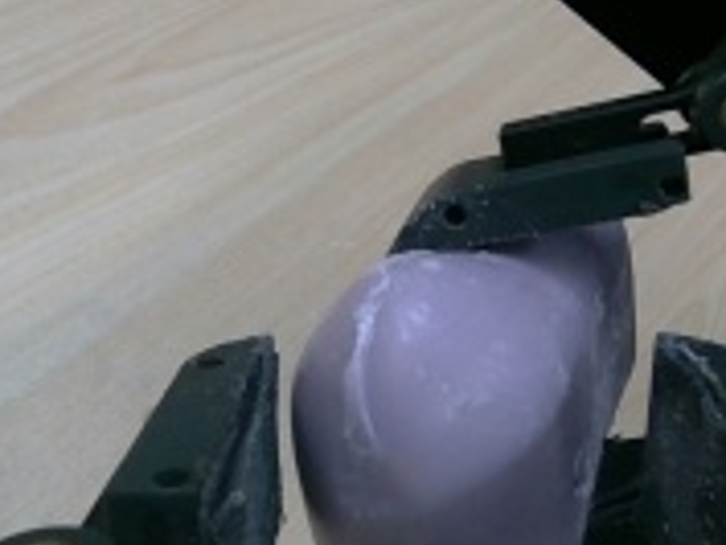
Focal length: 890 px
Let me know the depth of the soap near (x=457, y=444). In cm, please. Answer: 9.4 centimetres
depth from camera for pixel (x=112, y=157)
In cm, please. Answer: 26.2 centimetres
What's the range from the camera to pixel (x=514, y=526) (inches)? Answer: 3.8 inches
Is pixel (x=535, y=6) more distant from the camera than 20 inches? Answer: nope
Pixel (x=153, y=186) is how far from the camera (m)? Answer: 0.261 metres
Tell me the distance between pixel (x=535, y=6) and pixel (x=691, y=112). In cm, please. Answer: 34.7 centimetres
